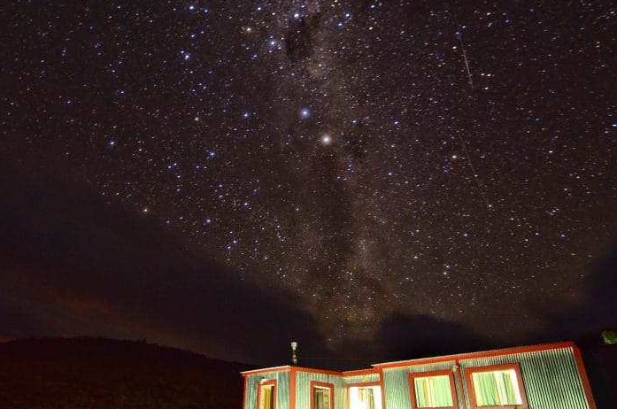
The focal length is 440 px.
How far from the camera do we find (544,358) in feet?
48.9

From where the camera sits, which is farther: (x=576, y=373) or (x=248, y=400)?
(x=248, y=400)

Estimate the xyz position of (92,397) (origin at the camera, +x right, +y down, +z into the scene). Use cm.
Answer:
(-1526, 1352, 2985)

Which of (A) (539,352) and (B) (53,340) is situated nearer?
(A) (539,352)

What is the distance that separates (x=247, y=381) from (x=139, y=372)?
74.7ft

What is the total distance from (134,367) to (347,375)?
27.4 metres

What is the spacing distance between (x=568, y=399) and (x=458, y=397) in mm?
3410

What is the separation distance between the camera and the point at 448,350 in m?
44.8

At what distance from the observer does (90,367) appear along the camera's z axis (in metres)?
36.7

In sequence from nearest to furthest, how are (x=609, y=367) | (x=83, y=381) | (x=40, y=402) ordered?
1. (x=609, y=367)
2. (x=40, y=402)
3. (x=83, y=381)

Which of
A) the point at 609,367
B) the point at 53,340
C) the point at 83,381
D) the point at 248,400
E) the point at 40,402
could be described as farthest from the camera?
the point at 53,340

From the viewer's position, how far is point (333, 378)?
2008 cm

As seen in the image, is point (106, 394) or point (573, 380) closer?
point (573, 380)

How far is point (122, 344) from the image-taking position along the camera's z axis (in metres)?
47.1

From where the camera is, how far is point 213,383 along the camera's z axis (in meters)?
40.9

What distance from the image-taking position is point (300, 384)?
61.7 feet

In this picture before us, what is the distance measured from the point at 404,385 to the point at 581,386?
597 centimetres

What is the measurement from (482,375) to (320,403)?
692cm

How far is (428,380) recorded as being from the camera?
17404 millimetres

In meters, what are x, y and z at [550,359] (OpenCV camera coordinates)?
(7.63, 4.96, 14.81)

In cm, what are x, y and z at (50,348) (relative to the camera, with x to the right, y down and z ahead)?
(-2500, 1386, 4044)

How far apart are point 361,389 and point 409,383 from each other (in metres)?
3.27

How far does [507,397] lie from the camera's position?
50.7ft
